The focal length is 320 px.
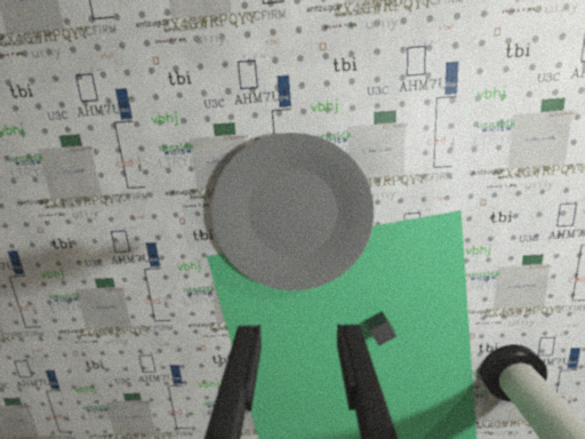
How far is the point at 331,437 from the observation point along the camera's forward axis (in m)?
0.546

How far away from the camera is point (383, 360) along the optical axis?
19.86 inches

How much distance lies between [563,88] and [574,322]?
337 mm

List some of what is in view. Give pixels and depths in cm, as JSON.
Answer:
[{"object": "cube", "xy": [381, 328], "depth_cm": 45.6}, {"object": "plate", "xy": [293, 212], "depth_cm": 44.2}]

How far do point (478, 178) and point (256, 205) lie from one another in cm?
29.8

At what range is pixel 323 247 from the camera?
45.2 cm

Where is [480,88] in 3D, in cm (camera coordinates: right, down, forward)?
(23.3, -16.2, 40.1)

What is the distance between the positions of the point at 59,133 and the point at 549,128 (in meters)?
0.635

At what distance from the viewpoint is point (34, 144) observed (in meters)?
0.433

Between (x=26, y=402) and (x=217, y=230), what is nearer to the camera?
(x=217, y=230)

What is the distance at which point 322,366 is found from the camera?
0.510m

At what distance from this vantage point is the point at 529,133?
413 millimetres

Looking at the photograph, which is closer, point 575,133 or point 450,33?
point 450,33

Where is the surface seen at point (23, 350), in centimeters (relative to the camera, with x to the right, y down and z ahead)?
(-43.3, 21.0, 51.9)

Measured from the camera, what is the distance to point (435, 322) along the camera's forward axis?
0.485m

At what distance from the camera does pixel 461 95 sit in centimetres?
40.3

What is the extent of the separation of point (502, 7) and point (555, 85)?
0.381 ft

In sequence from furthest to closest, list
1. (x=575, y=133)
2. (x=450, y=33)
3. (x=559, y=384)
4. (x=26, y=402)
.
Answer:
1. (x=26, y=402)
2. (x=559, y=384)
3. (x=575, y=133)
4. (x=450, y=33)
